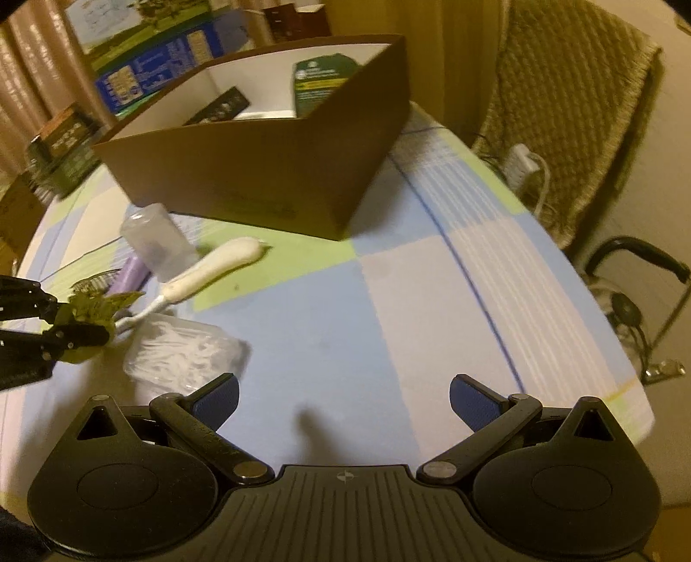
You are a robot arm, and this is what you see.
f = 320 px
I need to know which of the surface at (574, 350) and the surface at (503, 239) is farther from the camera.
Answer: The surface at (503, 239).
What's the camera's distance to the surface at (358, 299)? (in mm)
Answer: 236 millimetres.
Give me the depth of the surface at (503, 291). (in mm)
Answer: 215 millimetres.
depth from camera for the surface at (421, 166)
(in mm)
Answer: 314 millimetres.
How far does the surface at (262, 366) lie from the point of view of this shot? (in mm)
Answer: 219 millimetres.
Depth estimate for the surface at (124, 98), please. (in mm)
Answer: 436 millimetres.
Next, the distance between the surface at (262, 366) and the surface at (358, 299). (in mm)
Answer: 84 millimetres.
